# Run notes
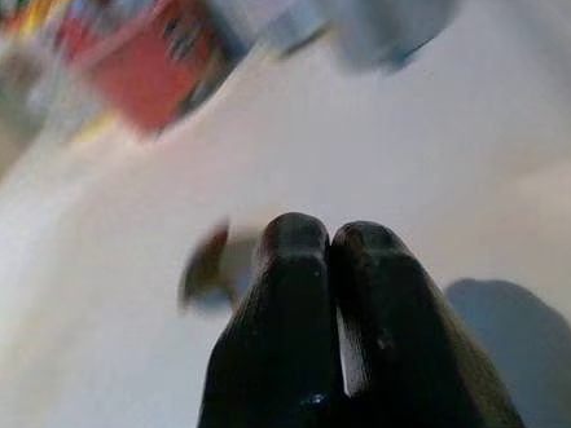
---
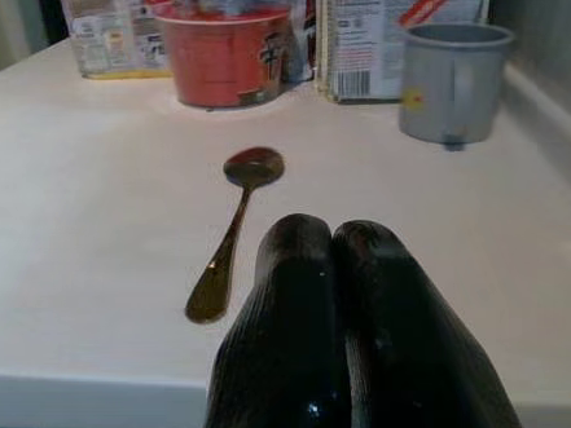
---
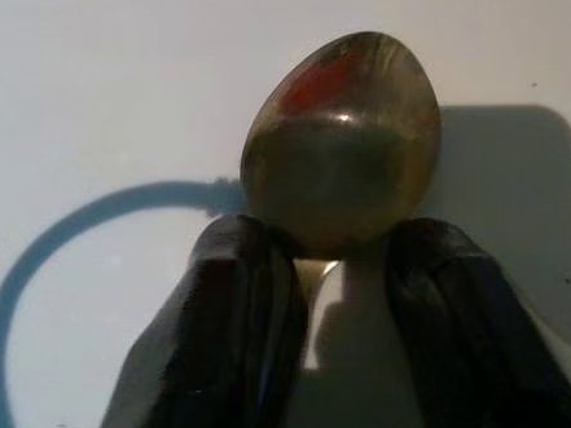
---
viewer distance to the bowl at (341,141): 100 millimeters
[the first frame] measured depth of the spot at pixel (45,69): 522 millimeters
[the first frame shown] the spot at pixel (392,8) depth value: 273 millimeters
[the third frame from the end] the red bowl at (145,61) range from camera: 395 millimeters
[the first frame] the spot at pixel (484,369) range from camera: 65 millimeters
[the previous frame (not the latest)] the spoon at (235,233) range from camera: 303 millimeters
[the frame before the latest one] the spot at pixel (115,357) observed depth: 221 millimeters
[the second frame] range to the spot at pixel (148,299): 254 millimeters
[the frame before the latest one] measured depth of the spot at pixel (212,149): 413 millimeters
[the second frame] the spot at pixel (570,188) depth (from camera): 332 millimeters
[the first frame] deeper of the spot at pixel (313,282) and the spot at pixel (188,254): the spot at pixel (188,254)
